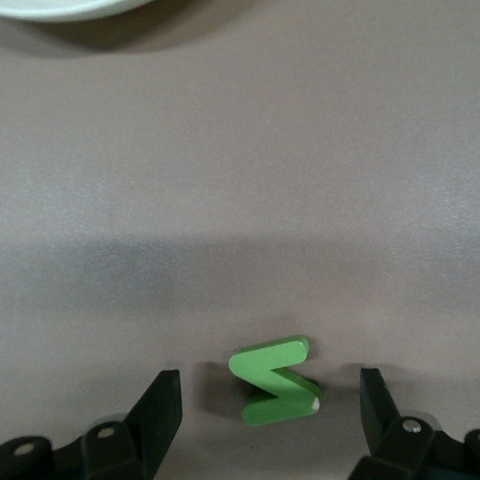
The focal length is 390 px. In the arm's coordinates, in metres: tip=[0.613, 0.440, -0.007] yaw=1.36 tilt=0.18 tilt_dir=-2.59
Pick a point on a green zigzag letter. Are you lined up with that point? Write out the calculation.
Green zigzag letter: at (291, 397)
Where the gripper would land: (269, 382)
Offset right in the picture: about 0.011 m
Offset up in the picture: about -0.002 m
Picture right, in the arm's axes = (cos(yaw), sin(yaw)) = (cos(1.36), sin(1.36)) = (0.209, 0.978)
Picture up, in the arm's axes = (-sin(yaw), cos(yaw)) = (-0.978, 0.209)
Move = offset right * picture right + offset up * picture up = 0.011 * (0.209, 0.978) + (-0.002) * (-0.978, 0.209) = (0.004, 0.010) m
Target = tip + move = (0.613, 0.440) + (0.004, 0.010) = (0.617, 0.450) m
Length of the move = sqrt(0.004^2 + 0.010^2) = 0.011 m
Lined up (within 0.02 m)? 0.011 < 0.02, so yes
